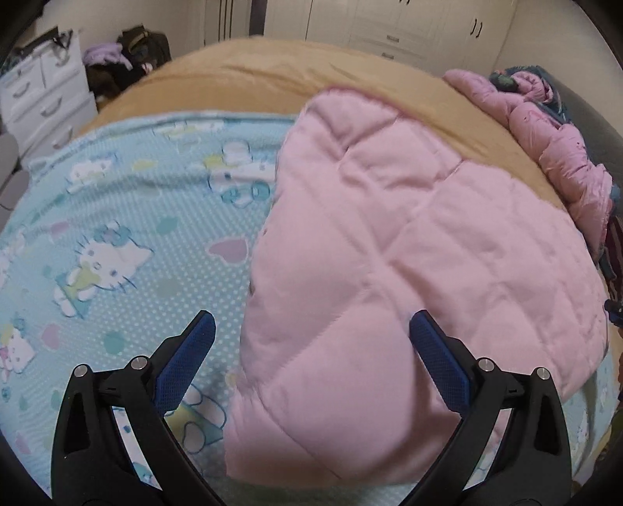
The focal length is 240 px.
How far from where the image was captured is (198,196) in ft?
0.736

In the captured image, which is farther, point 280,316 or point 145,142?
point 145,142

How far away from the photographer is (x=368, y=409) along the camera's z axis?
0.083 m

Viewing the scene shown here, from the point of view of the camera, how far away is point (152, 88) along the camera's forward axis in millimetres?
390

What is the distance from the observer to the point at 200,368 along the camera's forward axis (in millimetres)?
142

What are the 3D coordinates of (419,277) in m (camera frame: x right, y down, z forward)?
(0.055, 0.015, 0.112)

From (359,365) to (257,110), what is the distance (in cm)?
39.0

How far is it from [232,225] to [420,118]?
487 millimetres

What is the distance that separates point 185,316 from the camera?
0.527 feet

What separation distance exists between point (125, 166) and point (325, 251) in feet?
0.949

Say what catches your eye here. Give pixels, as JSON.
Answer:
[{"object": "pink quilted garment", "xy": [409, 253]}]

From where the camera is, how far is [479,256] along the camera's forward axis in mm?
115

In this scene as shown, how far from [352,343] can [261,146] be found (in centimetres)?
26.3

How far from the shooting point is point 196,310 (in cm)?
16.6

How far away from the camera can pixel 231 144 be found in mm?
276

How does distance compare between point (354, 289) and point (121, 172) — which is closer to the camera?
point (354, 289)

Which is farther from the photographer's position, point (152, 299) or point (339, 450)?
point (152, 299)

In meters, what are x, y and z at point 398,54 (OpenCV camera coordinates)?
(0.833, -1.839, 1.603)
